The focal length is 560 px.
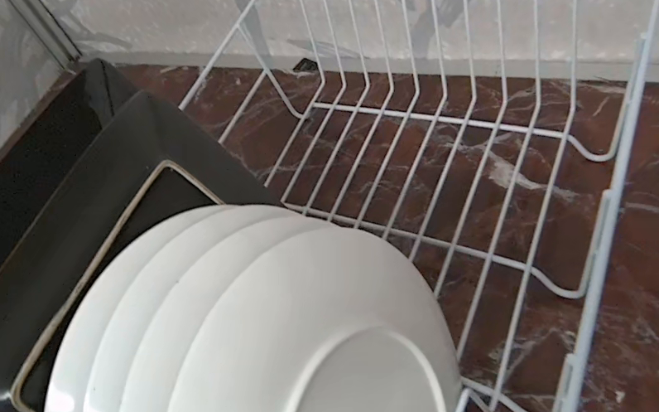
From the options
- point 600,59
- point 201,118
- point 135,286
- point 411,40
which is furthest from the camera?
point 201,118

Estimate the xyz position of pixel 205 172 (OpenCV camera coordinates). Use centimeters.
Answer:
(-7.5, -1.9, 32.7)

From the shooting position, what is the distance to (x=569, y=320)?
392 millimetres

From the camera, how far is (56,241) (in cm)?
27.6

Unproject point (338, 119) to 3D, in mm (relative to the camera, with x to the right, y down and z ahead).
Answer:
(6, -83, 562)

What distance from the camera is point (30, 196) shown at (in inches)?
12.43

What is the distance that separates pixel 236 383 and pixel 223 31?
1.783 ft

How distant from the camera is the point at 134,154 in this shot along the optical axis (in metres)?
0.303

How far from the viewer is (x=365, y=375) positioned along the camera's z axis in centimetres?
27.8

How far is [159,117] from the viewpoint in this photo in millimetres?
317

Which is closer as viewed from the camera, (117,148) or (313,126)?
(117,148)

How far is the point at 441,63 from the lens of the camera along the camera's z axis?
1.805 ft

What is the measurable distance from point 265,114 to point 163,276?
352 mm

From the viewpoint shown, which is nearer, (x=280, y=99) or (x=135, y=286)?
(x=135, y=286)

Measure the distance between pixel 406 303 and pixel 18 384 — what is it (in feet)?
0.633

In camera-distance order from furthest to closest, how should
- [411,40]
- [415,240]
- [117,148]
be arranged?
[411,40] → [415,240] → [117,148]

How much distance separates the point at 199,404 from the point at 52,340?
0.090 m

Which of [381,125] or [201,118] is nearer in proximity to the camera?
[381,125]

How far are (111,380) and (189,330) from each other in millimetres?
41

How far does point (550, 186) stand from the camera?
0.442 m

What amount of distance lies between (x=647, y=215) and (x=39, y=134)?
0.407 m

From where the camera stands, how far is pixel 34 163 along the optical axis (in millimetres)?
320

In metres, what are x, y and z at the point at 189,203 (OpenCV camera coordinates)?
(-0.082, -0.002, 0.318)
